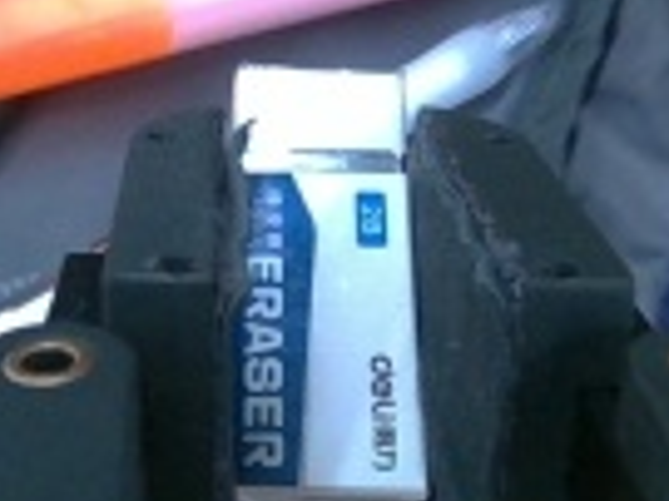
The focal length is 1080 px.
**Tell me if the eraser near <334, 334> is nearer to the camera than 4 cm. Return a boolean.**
false

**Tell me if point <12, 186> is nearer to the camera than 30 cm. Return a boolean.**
true

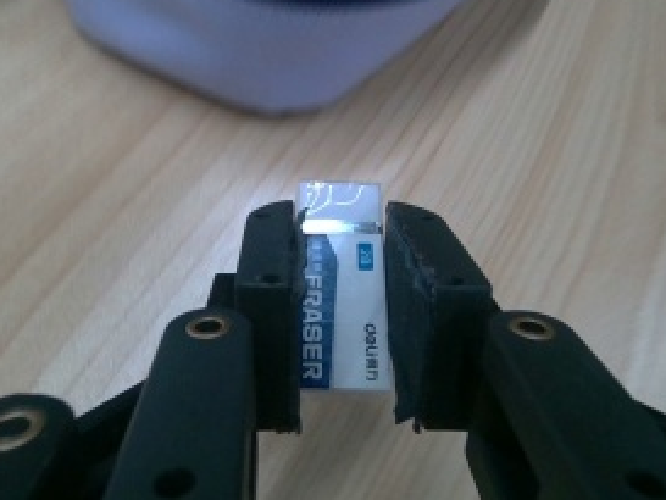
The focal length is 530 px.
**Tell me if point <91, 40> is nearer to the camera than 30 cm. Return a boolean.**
true

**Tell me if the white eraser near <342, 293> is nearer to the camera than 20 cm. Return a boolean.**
true

